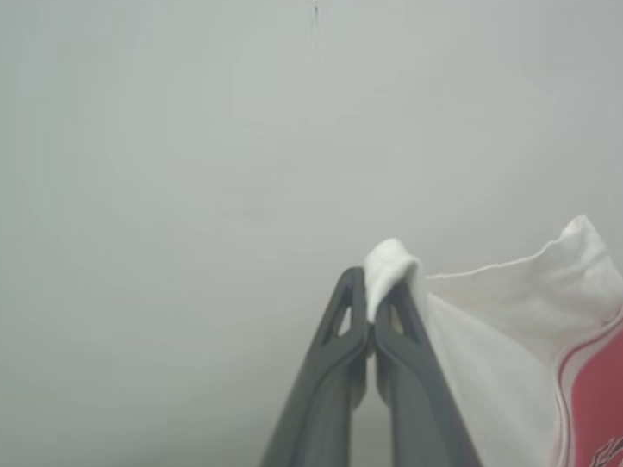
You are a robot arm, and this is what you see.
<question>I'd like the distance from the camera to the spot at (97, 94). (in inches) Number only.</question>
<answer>20.5</answer>
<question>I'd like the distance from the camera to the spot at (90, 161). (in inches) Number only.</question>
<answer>21.0</answer>
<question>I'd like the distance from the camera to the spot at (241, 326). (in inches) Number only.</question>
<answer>23.8</answer>
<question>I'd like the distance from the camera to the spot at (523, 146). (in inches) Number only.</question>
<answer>23.3</answer>
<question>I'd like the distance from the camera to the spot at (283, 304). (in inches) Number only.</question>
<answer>23.8</answer>
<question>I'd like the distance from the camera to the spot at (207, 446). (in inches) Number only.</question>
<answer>25.2</answer>
